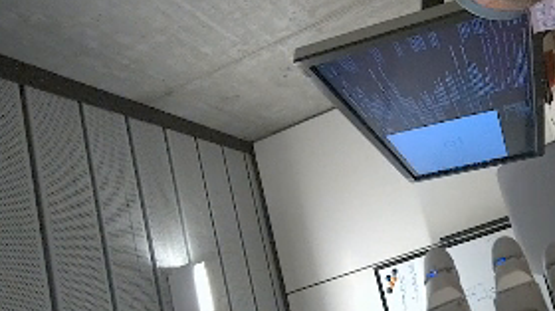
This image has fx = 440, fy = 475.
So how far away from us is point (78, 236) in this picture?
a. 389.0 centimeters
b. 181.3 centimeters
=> b
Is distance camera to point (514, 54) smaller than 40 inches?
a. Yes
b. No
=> a
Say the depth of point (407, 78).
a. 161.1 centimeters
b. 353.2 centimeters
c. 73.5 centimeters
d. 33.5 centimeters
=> c
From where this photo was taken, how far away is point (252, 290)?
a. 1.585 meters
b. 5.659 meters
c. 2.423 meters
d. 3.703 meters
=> c
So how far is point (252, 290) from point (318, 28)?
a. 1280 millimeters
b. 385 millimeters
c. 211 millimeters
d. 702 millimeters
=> a
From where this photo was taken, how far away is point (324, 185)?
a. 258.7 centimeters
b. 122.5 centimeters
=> a
